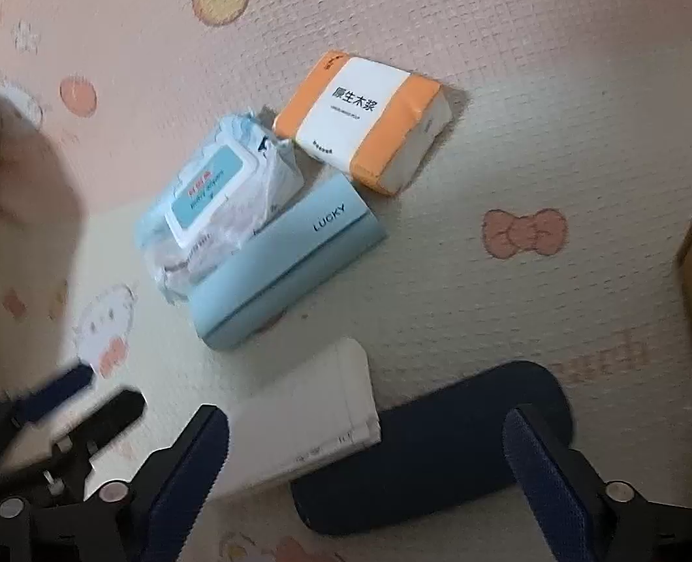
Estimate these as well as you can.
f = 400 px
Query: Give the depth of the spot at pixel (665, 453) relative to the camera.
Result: approx. 146 millimeters
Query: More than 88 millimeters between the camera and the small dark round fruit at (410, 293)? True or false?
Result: not in the image
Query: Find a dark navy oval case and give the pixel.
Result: (435, 444)
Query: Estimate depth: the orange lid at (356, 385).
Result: not in the image
